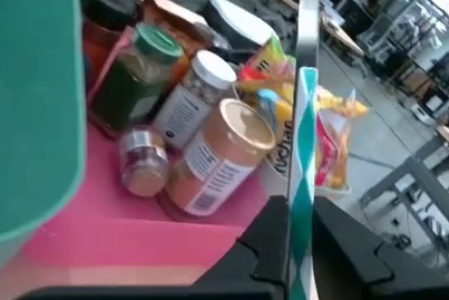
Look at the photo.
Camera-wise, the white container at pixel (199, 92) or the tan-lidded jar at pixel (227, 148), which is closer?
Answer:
the tan-lidded jar
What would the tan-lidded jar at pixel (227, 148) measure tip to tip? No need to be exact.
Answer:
12 centimeters
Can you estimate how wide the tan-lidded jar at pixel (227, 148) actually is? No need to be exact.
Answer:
6 centimeters
